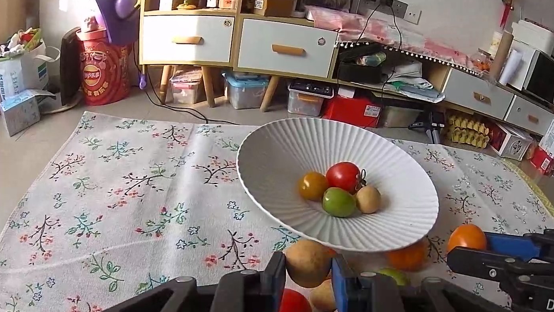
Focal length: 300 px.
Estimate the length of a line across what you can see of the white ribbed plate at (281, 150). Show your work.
Real span ≈ 20.1 cm
Edge pixels: (240, 147), (435, 221)
Apparent span = √((435 - 240)² + (221 - 147)²) = 209 px
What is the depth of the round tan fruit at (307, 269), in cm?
15.3
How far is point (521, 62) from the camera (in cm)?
114.4
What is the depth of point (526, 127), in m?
1.37
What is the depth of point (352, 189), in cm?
29.8
